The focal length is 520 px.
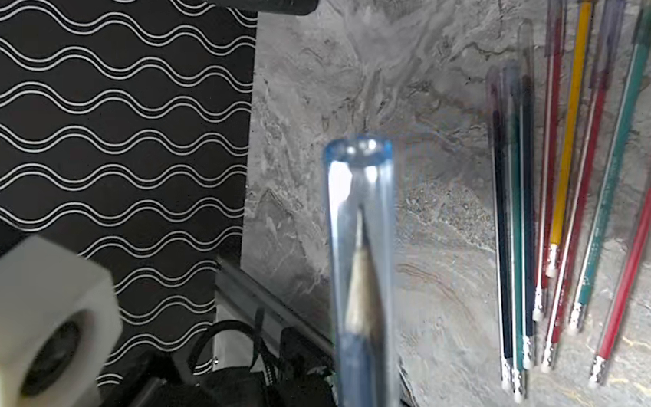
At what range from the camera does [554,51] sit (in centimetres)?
28.4

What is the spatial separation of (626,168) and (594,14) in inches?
3.21

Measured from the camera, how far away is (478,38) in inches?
13.38

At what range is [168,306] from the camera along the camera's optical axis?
0.716 m

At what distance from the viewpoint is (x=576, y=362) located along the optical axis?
28.8 centimetres

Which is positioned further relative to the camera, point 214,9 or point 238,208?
point 238,208

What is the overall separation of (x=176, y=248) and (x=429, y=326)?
416 mm

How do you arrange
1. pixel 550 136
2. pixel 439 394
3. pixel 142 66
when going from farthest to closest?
pixel 142 66, pixel 439 394, pixel 550 136

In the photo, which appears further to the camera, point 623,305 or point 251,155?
point 251,155

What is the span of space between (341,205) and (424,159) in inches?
12.41

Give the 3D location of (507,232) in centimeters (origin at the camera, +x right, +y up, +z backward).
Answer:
(11.9, -1.7, -32.3)

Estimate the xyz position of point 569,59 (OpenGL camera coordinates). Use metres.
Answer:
(0.142, 0.079, -0.281)

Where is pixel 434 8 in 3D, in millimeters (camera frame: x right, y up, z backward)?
(83, 139, -374)

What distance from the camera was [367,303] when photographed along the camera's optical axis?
0.290 feet

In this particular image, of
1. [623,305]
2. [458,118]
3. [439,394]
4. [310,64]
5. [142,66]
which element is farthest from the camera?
[142,66]

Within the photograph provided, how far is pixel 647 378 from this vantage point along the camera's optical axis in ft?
0.832

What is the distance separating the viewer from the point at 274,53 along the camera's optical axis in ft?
1.941

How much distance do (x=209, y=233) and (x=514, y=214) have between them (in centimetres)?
49.1

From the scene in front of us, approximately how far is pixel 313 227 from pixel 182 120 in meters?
0.254

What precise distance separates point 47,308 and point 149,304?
0.616m

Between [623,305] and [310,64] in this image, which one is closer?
[623,305]

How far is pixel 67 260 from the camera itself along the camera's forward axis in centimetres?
12.6

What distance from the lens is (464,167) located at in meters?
0.354
